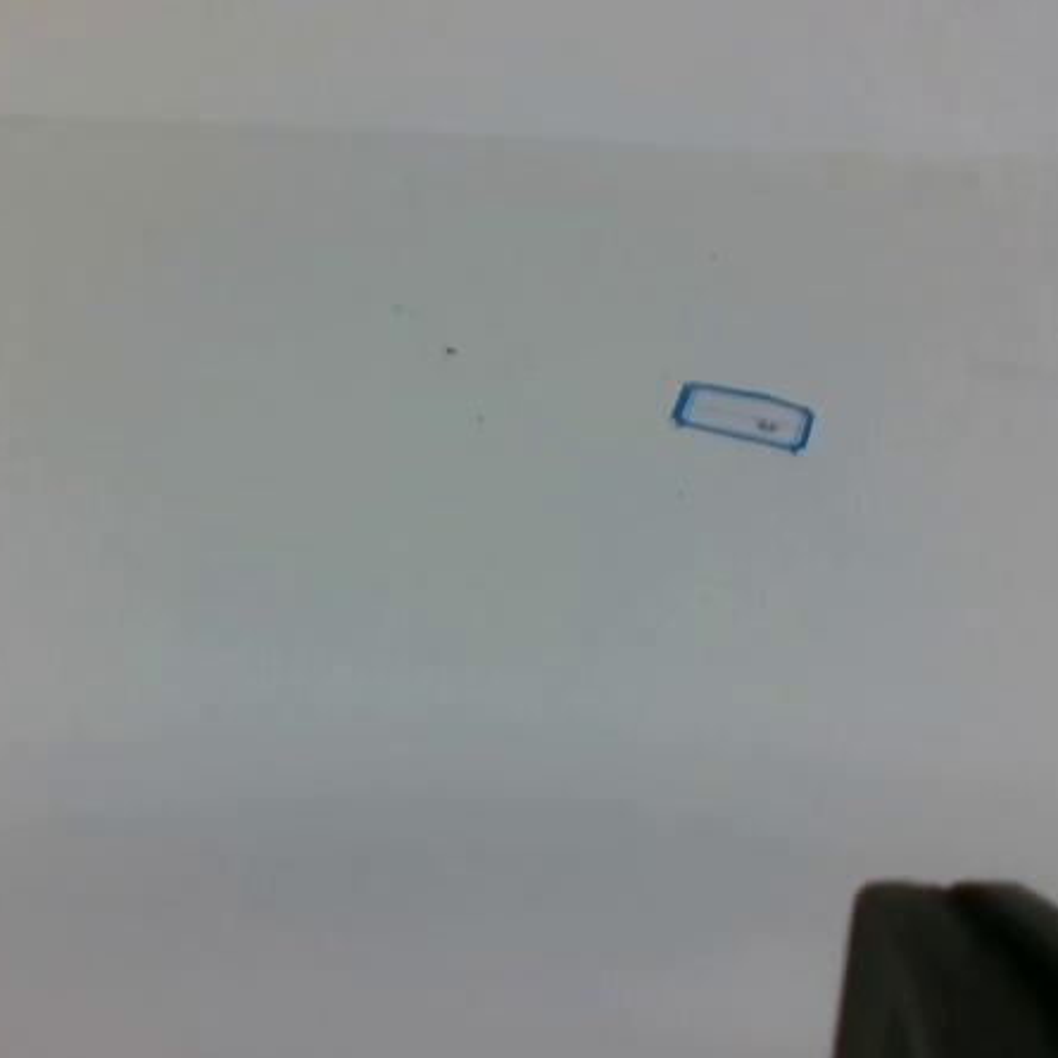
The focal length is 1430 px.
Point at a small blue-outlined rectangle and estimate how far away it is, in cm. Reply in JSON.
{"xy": [740, 414], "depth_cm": 40.2}
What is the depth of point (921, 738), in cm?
32.0
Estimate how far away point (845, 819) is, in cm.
30.3
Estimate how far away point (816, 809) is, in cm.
30.5
